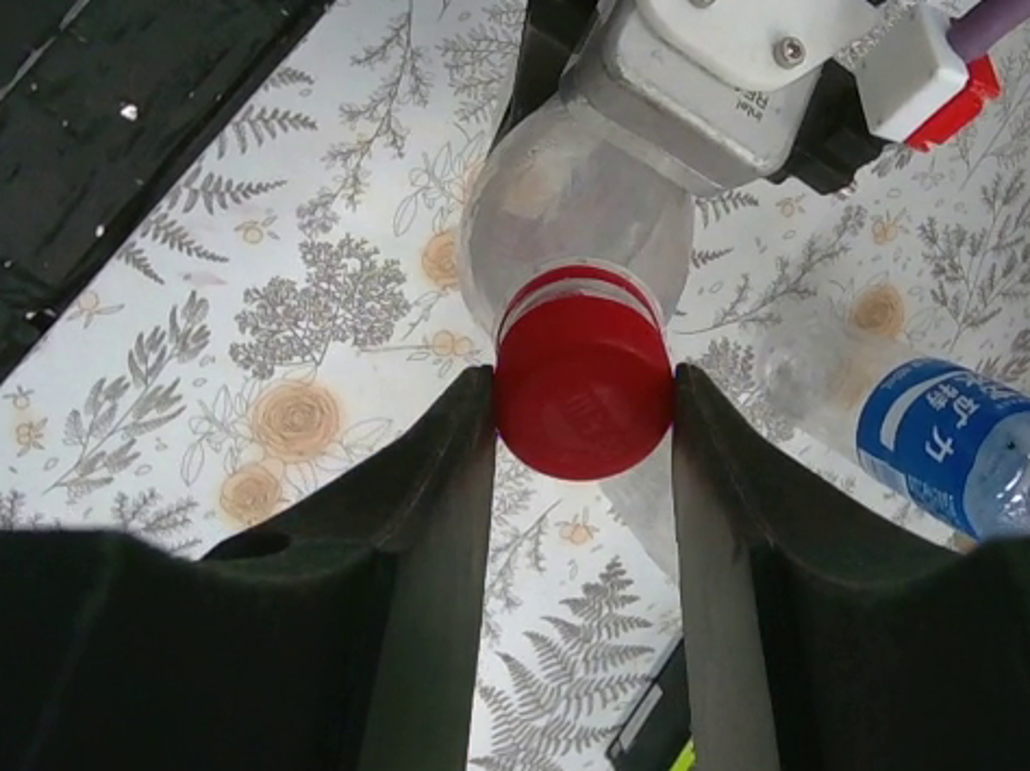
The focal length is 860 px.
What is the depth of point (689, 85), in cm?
15.3
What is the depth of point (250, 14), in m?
0.366
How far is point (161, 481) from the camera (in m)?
0.389
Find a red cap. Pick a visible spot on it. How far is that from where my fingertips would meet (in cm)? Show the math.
Where the fingertips would meet: pixel (586, 384), depth ≈ 14.9 cm
Red cap: pixel (585, 383), depth ≈ 14.0 cm
Ahead = object depth - fingertip depth = 14.0 - 14.9 = -0.9 cm
Right of the fingertips ≈ 0.0 cm
Down from the fingertips ≈ -0.1 cm
Total distance = √(ahead² + right² + down²) = √((-0.9)² + 0.0² + (-0.1)²) = 0.9 cm
